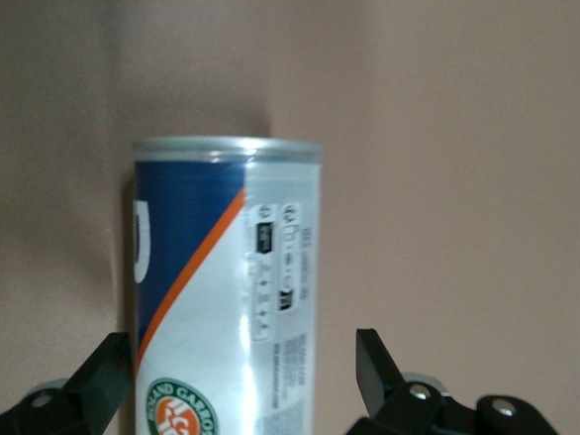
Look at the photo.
what's the in-plane offset to the can at x=228, y=286 from the tool tip's line
a: 0.1 inches left / 1.4 inches down b: 0.1 inches left / 1.4 inches up
Answer:
b: 0.1 inches left / 1.4 inches up
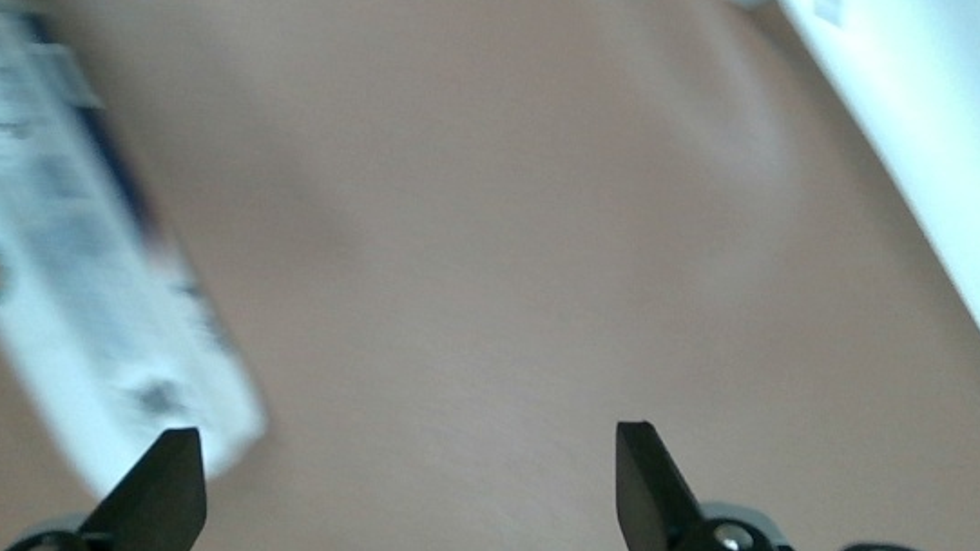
what's the in-plane offset to the can at x=57, y=251 from the tool tip's line
a: 5.9 inches left / 0.7 inches up b: 5.9 inches right / 0.7 inches up
Answer:
a: 5.9 inches left / 0.7 inches up
